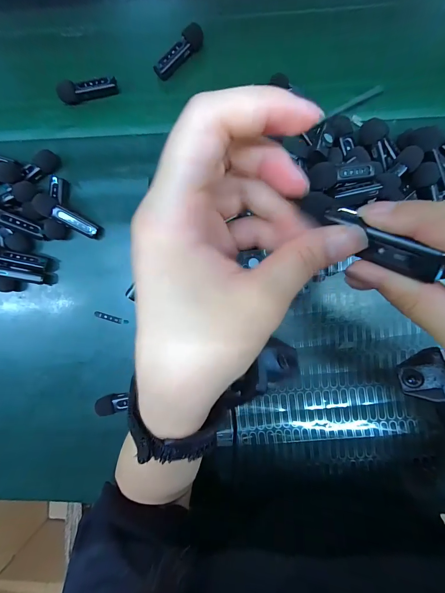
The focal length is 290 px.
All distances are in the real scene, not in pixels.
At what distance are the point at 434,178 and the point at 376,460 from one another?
0.920ft

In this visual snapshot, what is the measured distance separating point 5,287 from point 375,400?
1.351 ft

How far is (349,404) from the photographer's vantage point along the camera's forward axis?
0.301 meters

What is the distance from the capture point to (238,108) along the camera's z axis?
0.282ft

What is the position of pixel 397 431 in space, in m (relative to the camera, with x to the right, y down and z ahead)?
(0.179, 0.138, 0.295)

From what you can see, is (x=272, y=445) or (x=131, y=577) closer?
(x=131, y=577)

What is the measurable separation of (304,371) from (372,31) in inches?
16.40

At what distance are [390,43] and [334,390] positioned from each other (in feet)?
1.366

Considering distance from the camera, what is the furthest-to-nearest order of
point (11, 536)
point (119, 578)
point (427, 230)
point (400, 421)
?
point (11, 536) > point (400, 421) > point (119, 578) > point (427, 230)

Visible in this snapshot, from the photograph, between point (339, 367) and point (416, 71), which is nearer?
point (339, 367)

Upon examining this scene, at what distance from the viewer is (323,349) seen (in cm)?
29.6

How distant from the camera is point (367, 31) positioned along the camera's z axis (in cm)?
35.2

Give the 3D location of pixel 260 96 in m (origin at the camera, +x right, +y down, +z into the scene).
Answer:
(0.011, -0.060, 0.086)

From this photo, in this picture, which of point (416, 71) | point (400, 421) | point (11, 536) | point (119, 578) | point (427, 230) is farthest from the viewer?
point (11, 536)

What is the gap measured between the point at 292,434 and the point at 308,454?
0.024m

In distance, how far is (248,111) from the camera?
0.285 feet

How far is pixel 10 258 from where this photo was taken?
303 mm

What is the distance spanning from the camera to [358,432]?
11.66 inches

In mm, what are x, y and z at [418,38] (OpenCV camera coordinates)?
(226, -297, 332)

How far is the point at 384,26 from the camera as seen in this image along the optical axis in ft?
1.136

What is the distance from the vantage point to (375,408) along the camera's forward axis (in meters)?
0.299

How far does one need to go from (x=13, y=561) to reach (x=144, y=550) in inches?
29.89

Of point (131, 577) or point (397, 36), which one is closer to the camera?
point (131, 577)
